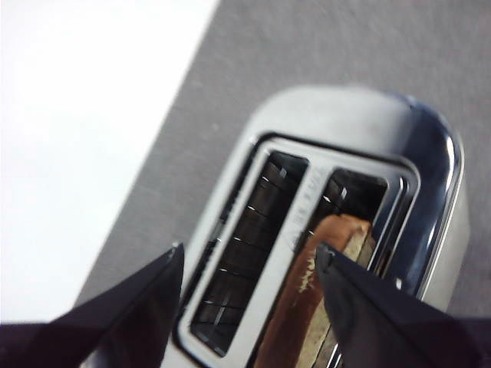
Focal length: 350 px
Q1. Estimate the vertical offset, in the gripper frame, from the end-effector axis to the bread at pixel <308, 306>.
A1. down by 3.5cm

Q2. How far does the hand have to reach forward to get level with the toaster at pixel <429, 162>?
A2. 8.6cm

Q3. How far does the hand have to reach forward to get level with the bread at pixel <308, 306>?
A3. 2.2cm

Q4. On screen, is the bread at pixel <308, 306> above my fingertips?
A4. no

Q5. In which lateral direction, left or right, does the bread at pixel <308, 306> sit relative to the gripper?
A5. right

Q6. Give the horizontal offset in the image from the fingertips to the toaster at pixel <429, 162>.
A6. right by 10.0cm

